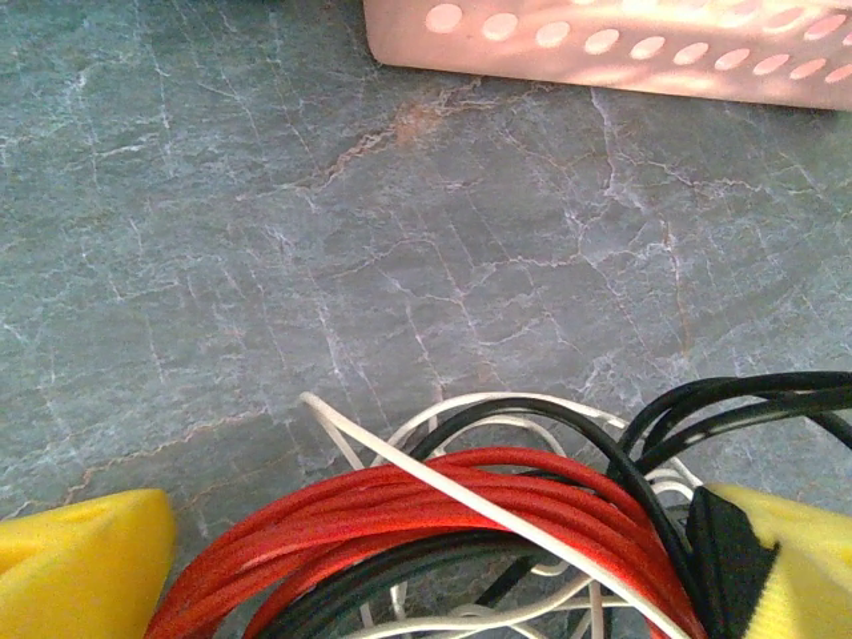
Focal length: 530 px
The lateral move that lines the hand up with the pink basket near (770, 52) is 10 centimetres to the right.
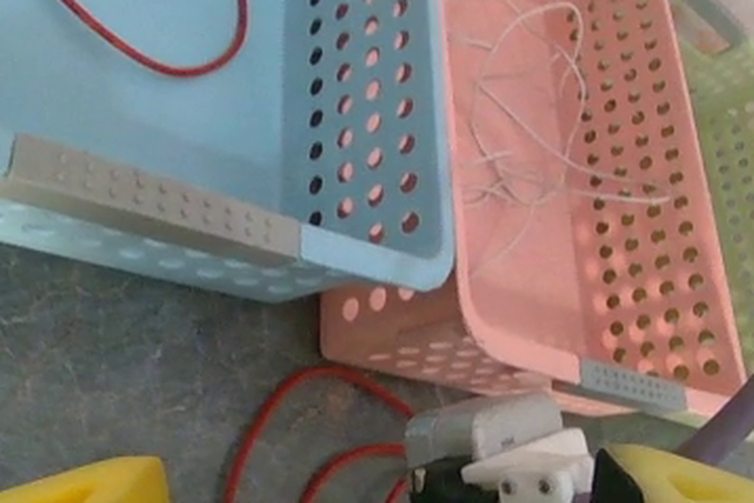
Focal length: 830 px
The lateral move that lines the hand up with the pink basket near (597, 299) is 12 centimetres to the right.
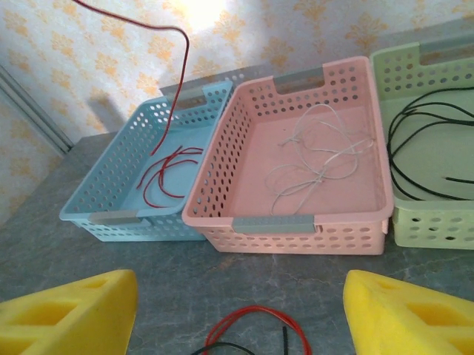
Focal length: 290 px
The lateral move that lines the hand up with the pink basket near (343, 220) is 9 centimetres to the right.
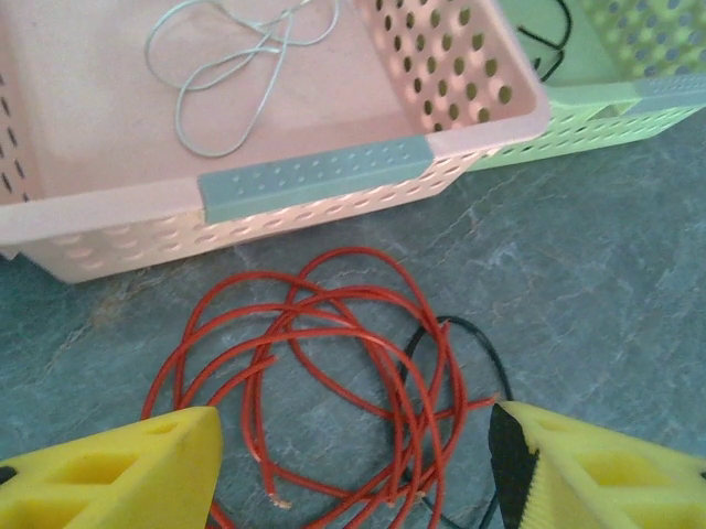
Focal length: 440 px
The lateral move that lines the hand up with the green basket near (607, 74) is 20 centimetres to the right.
